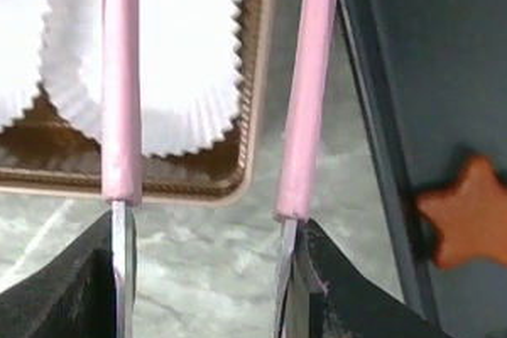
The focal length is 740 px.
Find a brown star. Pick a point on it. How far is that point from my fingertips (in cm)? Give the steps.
Where the fingertips would meet: at (213, 231), depth ≈ 14.9 cm
Brown star: at (479, 213), depth ≈ 29.2 cm
Ahead = object depth − fingertip depth = 29.2 − 14.9 = 14.3 cm
Right of the fingertips ≈ 10.0 cm
Down from the fingertips ≈ 1.1 cm
Total distance = √(ahead² + right² + down²) = √(14.3² + 10.0² + 1.1²) = 17.5 cm
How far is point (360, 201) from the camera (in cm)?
30.5
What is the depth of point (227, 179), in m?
0.25
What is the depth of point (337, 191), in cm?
30.4
